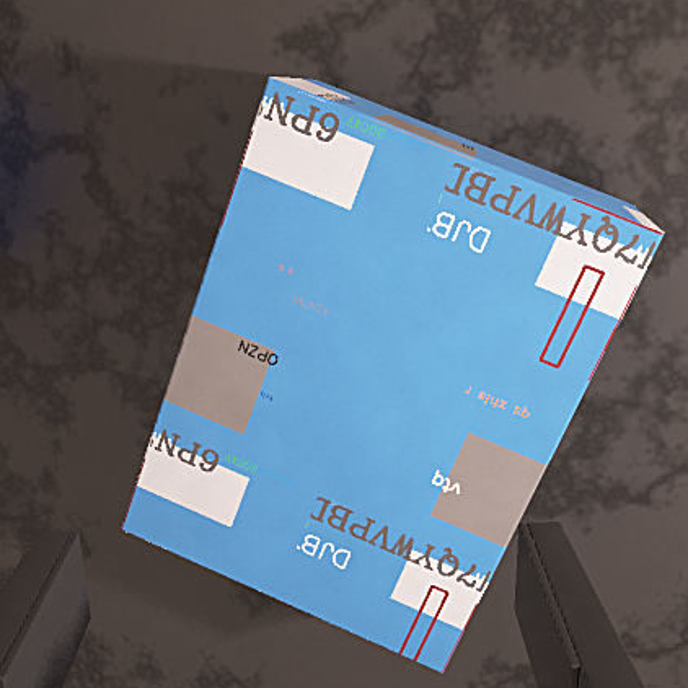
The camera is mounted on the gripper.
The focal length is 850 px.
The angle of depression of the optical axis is 70 deg.
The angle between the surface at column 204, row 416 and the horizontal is 0 deg.
